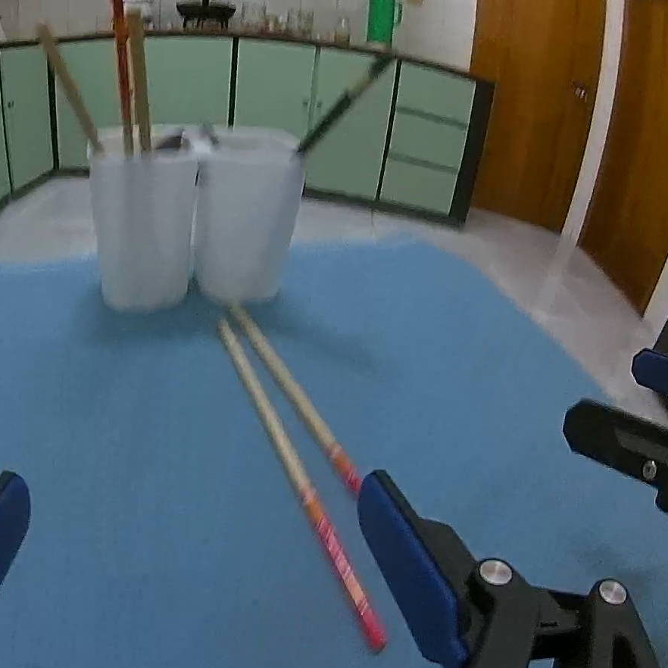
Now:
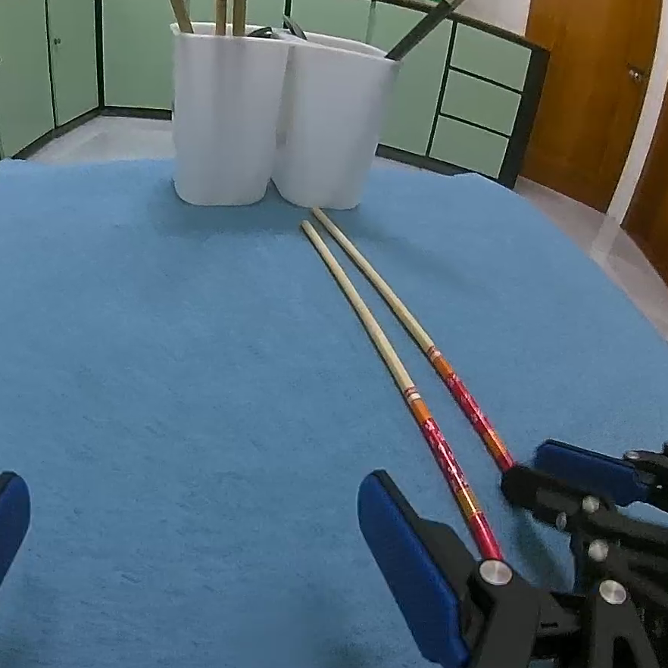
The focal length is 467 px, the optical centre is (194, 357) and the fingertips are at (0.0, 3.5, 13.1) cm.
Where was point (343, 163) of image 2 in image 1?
[259, 258]
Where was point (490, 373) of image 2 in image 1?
[392, 461]
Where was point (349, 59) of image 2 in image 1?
[254, 168]
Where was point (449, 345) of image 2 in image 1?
[352, 438]
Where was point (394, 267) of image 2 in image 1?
[306, 361]
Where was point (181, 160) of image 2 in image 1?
[105, 269]
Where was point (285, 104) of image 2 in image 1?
[199, 212]
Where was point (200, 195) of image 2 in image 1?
[124, 300]
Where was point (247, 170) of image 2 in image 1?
[165, 277]
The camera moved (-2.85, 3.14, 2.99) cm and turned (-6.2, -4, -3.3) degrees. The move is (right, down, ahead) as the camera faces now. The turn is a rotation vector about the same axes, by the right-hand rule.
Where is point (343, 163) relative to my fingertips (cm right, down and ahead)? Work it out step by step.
Match in image 1: (259, 258)
Lens distortion: too large to triangulate
Estimated depth ~ 29.0 cm
Right of the camera ~ 10.2 cm
Down from the camera ~ -13.4 cm
From the fingertips = (right, down, depth) - fingertips = (10.2, -13.4, 29.0) - (0.0, 3.5, 13.1) = (10.2, -16.9, 15.9) cm
Would the fingertips close on that exact spot? no
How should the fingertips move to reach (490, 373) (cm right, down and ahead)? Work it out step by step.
Match in image 1: (392, 461)
Lens distortion: too large to triangulate
Estimated depth ~ 20.5 cm
Right of the camera ~ 15.2 cm
Down from the camera ~ 0.8 cm
From the fingertips = (right, down, depth) - fingertips = (15.2, 0.8, 20.5) - (0.0, 3.5, 13.1) = (15.2, -2.7, 7.4) cm
Would the fingertips close on that exact spot? no
